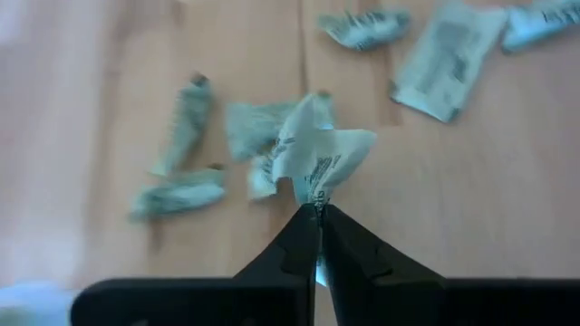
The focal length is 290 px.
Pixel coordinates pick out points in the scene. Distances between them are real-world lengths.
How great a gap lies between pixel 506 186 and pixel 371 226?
0.191ft

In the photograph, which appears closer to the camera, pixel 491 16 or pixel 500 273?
pixel 500 273

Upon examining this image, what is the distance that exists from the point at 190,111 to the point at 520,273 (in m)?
0.163

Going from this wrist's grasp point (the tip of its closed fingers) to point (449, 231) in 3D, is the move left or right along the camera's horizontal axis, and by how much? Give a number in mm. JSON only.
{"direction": "right", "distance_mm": 56}

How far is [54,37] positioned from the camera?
212mm

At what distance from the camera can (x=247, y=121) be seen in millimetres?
150

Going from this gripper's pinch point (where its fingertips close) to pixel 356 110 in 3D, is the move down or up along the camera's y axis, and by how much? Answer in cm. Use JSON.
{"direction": "up", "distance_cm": 4.6}

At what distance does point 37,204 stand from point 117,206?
0.057m

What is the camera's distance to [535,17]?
12.9 cm

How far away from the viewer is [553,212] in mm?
116

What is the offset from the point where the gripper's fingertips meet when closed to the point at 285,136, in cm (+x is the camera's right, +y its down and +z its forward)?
(-1.3, -3.1, 1.1)

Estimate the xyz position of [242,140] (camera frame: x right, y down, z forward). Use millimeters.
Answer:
(-25, -13, 148)

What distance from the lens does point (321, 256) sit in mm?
95

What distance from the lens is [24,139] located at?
0.190 m

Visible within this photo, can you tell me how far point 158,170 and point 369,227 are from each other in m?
0.104

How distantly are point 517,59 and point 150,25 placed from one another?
212mm

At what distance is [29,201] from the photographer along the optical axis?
6.88 inches

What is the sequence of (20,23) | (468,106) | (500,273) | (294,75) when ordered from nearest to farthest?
(500,273) → (468,106) → (294,75) → (20,23)

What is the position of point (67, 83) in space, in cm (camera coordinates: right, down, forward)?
(-15.2, -5.5, 19.6)

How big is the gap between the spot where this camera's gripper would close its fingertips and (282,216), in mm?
33

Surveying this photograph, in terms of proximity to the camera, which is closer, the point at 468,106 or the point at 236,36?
the point at 468,106

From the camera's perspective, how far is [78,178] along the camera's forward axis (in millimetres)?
171

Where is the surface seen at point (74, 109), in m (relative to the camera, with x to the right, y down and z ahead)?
(-0.141, -0.037, 0.188)

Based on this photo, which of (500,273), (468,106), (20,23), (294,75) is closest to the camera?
(500,273)

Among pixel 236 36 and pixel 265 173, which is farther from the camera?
pixel 236 36

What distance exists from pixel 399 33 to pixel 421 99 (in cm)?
3.8

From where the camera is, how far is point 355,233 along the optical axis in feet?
0.263
